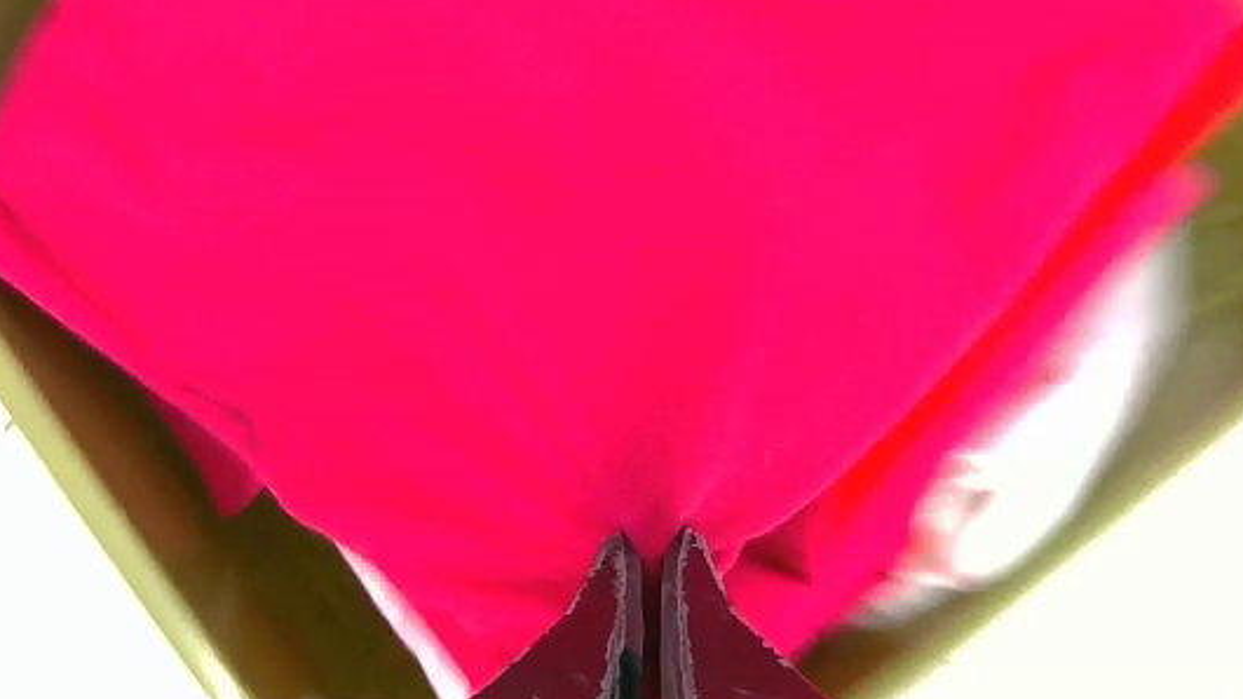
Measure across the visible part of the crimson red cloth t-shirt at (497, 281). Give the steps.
Actual size ≈ 24.5 cm
Endpoints: (10, 281), (1094, 281)
Apparent size = 1094 - 10 = 1084 px
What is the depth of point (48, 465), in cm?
20.1
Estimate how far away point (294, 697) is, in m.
0.23
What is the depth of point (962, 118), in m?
0.18
